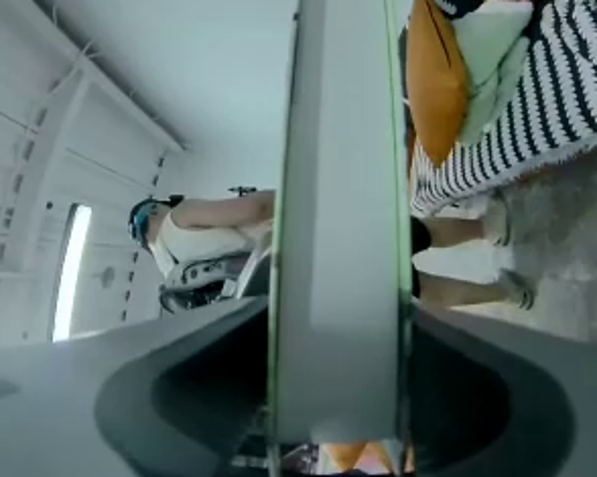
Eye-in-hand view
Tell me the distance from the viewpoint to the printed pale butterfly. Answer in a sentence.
I can't find the printed pale butterfly in this picture.

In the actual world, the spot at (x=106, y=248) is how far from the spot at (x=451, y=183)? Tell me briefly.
Approximately 3.28 m.

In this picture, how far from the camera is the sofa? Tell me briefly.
0.37 m or so.

